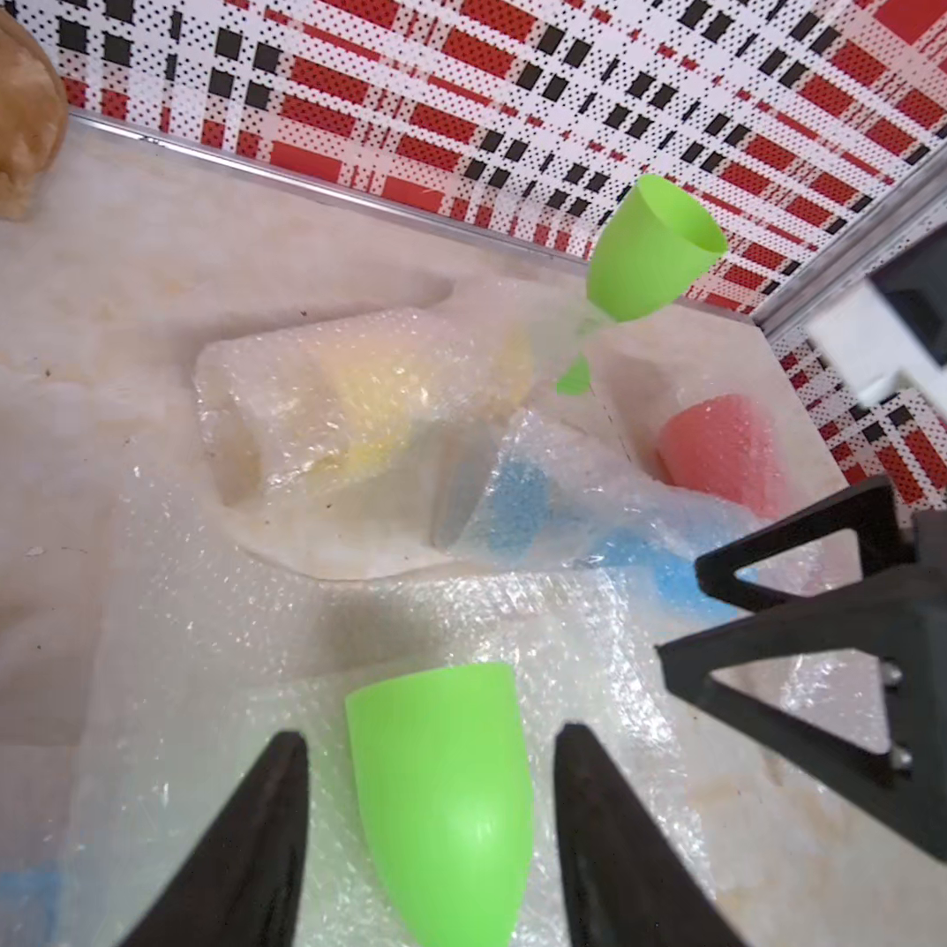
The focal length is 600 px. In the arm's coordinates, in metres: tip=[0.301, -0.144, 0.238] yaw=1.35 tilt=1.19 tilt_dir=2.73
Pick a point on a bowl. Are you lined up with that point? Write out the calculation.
Bowl: at (443, 804)
Spot straight below the gripper: (199, 869)
Error right in the picture ≈ 0.079 m
Error up in the picture ≈ 0.018 m
Picture right, in the arm's axes = (cos(yaw), sin(yaw)) = (cos(1.35), sin(1.35)) = (0.219, 0.976)
Picture up, in the arm's axes = (-sin(yaw), cos(yaw)) = (-0.976, 0.219)
Move = error right · picture right + error up · picture up = 0.079 · (0.219, 0.976) + 0.018 · (-0.976, 0.219) = (0.000, 0.081) m
Goal = tip + move = (0.301, -0.144) + (0.000, 0.081) = (0.301, -0.063) m
Length of the move = √(0.000² + 0.081²) = 0.081 m
Lined up (within 0.02 m)? 0.081 ≥ 0.02, so no
